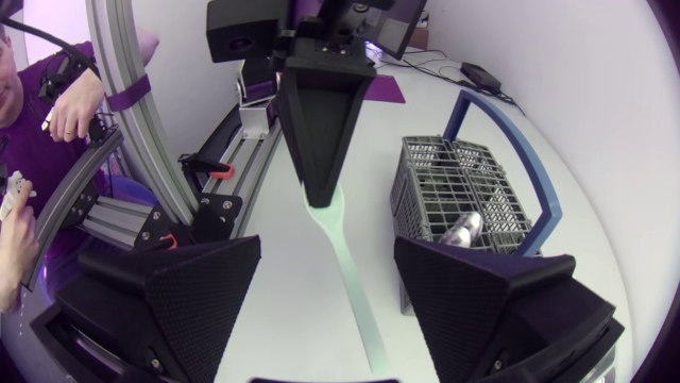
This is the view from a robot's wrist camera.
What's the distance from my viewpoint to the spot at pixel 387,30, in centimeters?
93cm
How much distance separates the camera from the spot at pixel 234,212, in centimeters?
32cm
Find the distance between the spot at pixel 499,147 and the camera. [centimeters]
54cm
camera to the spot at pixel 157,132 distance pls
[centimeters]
18cm
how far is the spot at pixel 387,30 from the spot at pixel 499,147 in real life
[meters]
0.73m
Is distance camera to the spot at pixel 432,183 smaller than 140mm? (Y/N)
N
